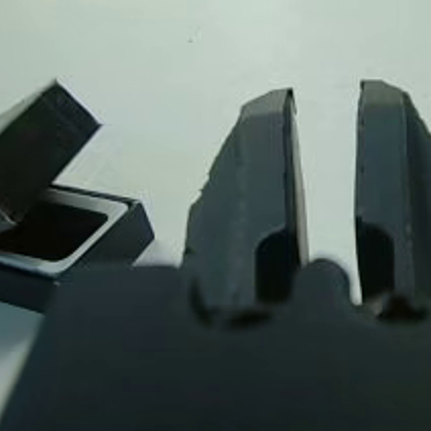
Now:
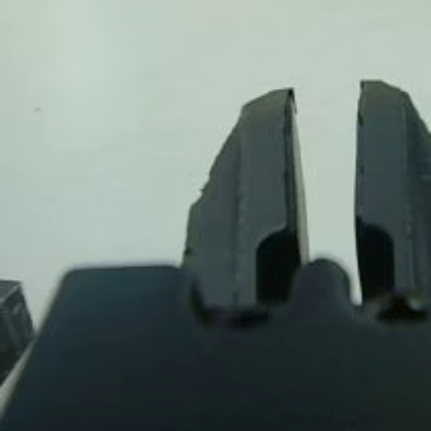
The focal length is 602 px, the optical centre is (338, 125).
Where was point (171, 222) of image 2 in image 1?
hidden
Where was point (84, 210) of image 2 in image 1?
[212, 133]
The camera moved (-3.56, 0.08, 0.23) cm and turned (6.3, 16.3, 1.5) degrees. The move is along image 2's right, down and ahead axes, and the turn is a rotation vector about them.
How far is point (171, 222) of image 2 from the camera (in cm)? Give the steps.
Match in image 1: hidden, so can't triangulate
Depth ≈ 29.3 cm
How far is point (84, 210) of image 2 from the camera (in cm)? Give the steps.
Match in image 1: (212, 133)
Lens distortion: small
Without the rotation = (212, 133) rotated by (-6.3, -16.3, -1.5) degrees = (15, 211)
Shift in x = 15 − 84 = -69 px
Pixels from centre = 15 − 338 = -323 px
Depth = (focal length × move right − pixels from centre × move ahead) / shift = (602 × (-3.56) − (-323) × 0.23) / (-69) = (-2143.12 − (-74.29)) / (-69) = -2068.83 / (-69) = 30.0 cm
